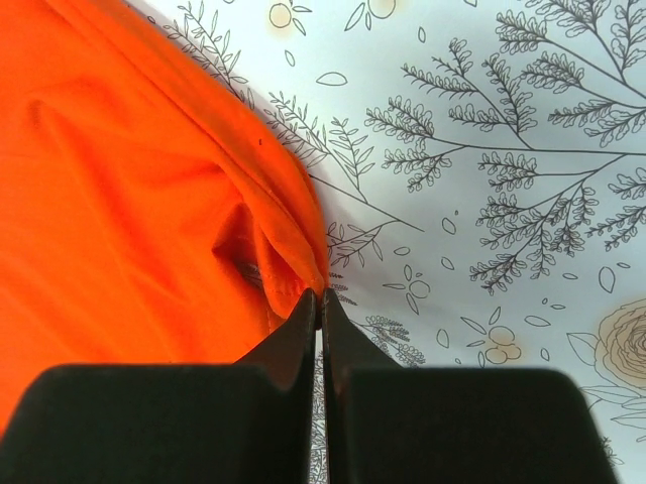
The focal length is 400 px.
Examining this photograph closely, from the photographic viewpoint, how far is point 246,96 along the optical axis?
0.513ft

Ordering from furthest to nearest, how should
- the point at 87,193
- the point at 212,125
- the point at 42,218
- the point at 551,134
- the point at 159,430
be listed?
the point at 42,218 > the point at 87,193 > the point at 212,125 > the point at 551,134 > the point at 159,430

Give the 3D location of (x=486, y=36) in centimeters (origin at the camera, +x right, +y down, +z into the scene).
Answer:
(5.1, -6.6, 12.4)

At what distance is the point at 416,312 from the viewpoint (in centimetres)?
16.5

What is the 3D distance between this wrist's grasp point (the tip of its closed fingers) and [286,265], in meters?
0.021

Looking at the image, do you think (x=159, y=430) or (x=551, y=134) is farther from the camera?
(x=551, y=134)

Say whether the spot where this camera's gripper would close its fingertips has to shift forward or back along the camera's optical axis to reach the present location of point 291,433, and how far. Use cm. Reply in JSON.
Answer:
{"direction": "back", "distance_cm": 9.4}

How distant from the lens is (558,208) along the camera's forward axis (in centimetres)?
13.4

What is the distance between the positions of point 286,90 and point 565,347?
0.475 feet

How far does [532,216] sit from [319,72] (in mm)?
92

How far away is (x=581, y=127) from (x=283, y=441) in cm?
12.9

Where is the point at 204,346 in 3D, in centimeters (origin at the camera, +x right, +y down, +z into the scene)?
(-6.1, 5.1, 20.1)

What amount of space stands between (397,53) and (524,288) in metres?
0.096

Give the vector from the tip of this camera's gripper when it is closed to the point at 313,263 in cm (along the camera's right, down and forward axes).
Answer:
(-0.2, -1.2, 0.4)

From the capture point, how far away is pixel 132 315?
8.48 inches

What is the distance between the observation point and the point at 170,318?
0.655 ft

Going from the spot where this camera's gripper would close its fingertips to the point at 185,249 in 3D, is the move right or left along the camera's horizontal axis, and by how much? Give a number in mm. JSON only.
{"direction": "left", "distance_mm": 62}

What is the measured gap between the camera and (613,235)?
0.431 feet

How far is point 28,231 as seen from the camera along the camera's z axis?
0.221m

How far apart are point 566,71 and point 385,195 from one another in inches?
2.73

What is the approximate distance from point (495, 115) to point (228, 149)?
0.095m

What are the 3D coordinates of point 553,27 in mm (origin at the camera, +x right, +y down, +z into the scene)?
(69, -66, 118)

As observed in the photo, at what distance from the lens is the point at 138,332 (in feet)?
0.718

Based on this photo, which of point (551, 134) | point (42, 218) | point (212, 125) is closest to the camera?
point (551, 134)

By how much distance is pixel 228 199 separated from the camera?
0.164 m

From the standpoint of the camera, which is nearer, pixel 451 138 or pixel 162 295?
pixel 451 138

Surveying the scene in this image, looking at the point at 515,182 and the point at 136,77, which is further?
the point at 136,77
